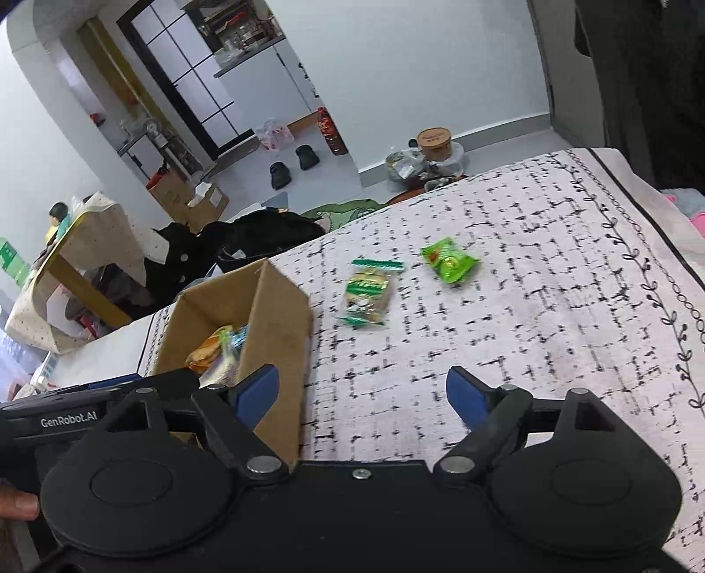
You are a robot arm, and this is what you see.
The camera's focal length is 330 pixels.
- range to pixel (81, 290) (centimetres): 81
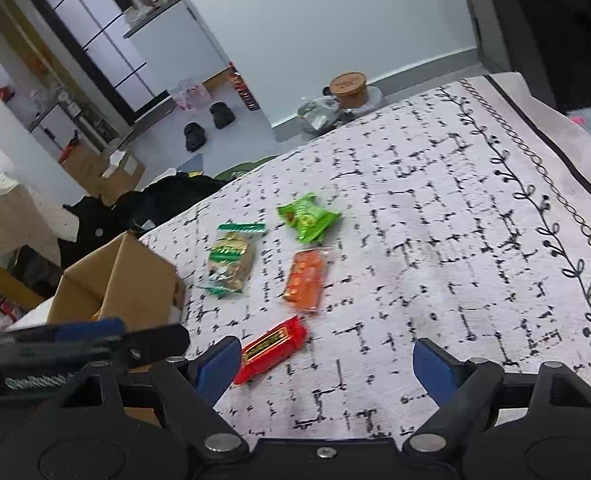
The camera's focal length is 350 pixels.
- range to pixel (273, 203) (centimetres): 40
